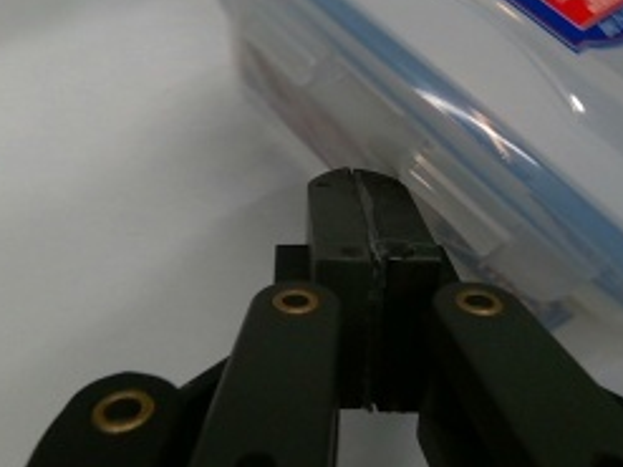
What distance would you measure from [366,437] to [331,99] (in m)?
0.070

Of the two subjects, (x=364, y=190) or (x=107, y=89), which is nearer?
(x=364, y=190)

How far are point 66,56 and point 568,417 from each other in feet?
0.487

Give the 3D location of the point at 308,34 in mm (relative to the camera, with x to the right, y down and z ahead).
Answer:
(-1, -41, 112)

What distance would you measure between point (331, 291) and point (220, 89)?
8.6 cm

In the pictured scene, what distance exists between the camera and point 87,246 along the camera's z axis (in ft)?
0.409

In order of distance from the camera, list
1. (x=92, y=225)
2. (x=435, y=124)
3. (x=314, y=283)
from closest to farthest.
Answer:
(x=314, y=283), (x=435, y=124), (x=92, y=225)

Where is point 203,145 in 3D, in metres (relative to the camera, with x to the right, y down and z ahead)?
(-0.028, -0.023, 0.139)

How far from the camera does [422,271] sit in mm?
82

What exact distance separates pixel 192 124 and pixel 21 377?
0.071m

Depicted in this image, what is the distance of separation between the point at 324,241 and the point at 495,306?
27 mm

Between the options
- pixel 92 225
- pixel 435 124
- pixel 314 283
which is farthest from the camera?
pixel 92 225

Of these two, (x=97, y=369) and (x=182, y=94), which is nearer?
(x=97, y=369)

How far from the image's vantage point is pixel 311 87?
0.119 metres

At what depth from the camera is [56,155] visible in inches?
5.30

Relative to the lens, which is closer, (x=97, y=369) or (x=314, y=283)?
(x=314, y=283)

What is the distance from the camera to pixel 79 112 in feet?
0.462

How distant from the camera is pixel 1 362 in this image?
4.44 inches

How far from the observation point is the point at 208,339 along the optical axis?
11.8 cm

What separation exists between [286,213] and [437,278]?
5.7 cm

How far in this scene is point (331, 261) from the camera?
8.2 cm

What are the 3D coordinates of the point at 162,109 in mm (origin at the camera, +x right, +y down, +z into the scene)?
(-40, -33, 143)

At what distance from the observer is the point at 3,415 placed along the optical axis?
0.357 ft
